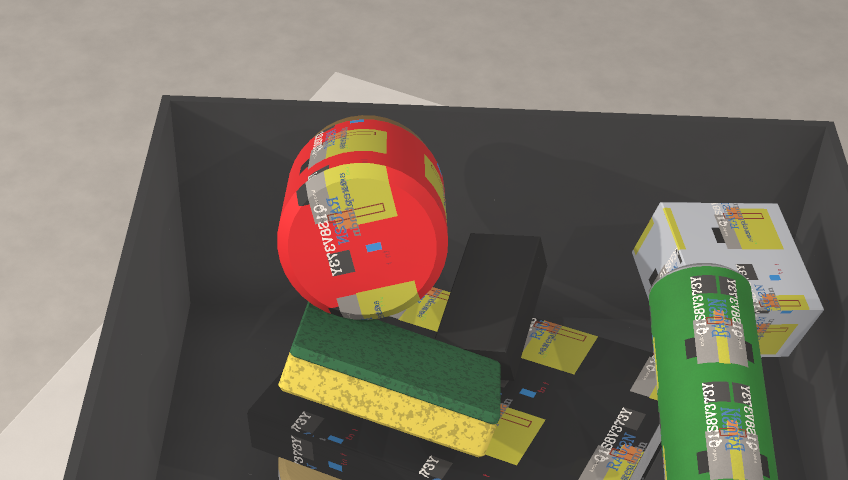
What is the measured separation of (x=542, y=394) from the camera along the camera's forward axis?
0.787 meters

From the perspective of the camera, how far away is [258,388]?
0.903 metres

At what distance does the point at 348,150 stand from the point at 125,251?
128 millimetres

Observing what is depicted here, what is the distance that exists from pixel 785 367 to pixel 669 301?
22.7 centimetres

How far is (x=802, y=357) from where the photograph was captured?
883 mm

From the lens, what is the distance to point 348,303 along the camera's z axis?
74.9 cm

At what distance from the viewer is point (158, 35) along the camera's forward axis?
2.560m

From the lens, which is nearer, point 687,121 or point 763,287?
point 763,287

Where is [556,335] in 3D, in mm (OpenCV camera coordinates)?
(76, 55, 827)

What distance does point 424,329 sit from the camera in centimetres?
83.4

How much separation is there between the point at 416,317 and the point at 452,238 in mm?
88

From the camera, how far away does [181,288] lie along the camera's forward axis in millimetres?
917

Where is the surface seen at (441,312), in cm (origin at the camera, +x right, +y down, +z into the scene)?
(1.0, 4.3, 84.6)

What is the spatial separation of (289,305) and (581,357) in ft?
0.762

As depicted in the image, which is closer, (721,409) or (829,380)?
(721,409)

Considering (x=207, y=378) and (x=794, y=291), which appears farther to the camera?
(x=207, y=378)

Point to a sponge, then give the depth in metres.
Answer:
(396, 379), 0.709 metres

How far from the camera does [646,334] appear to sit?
951 millimetres
